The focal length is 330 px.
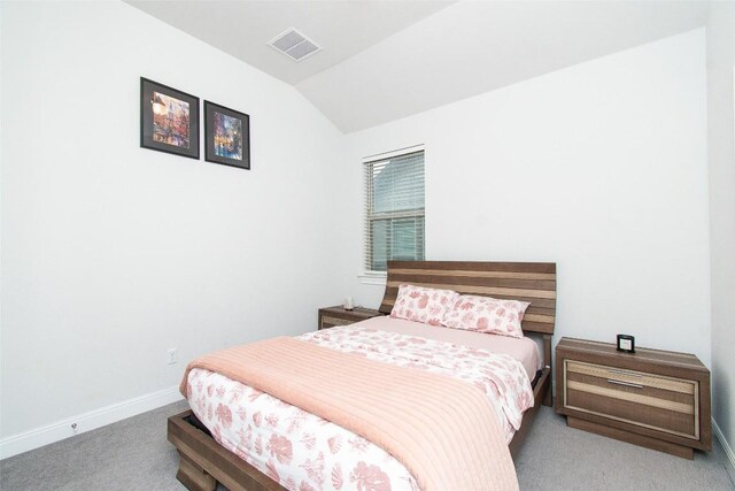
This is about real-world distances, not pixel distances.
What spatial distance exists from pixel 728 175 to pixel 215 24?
12.2 ft

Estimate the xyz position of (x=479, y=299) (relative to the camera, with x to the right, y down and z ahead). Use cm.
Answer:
(96, 46, 286)

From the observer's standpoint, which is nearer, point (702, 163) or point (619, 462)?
point (619, 462)

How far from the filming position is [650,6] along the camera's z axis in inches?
87.4

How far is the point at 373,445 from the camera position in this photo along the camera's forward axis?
1.12 metres

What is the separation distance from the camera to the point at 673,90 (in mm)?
2355

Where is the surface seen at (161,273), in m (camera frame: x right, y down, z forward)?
(-1.69, 0.23, 2.73)

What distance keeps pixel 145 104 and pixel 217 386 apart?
2.27m

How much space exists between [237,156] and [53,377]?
7.16 ft

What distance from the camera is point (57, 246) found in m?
2.22

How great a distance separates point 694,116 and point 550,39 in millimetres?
1129

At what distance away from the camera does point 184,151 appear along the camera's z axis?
9.41ft

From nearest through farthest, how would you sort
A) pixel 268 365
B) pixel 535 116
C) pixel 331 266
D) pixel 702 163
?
pixel 268 365
pixel 702 163
pixel 535 116
pixel 331 266

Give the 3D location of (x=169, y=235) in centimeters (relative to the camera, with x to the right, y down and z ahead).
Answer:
(-166, -9, 278)

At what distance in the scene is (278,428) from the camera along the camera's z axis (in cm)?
133

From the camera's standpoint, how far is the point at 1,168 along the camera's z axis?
2.02 metres

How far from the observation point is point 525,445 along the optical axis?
210 cm

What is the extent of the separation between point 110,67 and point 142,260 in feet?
4.75

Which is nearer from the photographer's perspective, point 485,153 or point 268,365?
point 268,365

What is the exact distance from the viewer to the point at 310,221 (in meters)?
3.99

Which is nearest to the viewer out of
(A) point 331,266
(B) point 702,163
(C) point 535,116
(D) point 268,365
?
(D) point 268,365

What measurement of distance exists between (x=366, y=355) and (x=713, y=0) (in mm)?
3029

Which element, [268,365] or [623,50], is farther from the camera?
[623,50]
